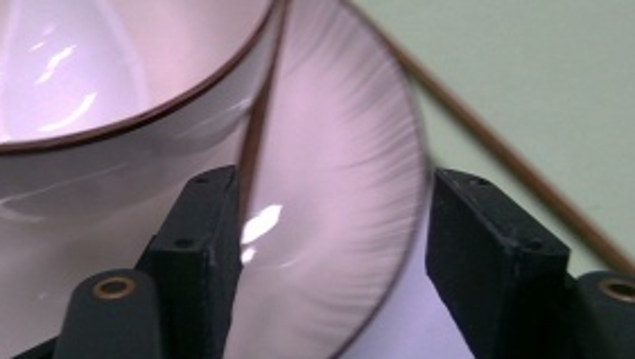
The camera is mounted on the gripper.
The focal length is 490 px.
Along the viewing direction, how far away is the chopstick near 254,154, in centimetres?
Close to 17.5 cm.
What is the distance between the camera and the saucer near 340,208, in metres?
0.161 m.
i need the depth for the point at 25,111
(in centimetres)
Maybe 13.8 cm.
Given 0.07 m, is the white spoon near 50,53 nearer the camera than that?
No.
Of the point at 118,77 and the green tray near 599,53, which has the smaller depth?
The point at 118,77 is closer to the camera.
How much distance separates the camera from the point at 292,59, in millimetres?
Close to 189 mm.
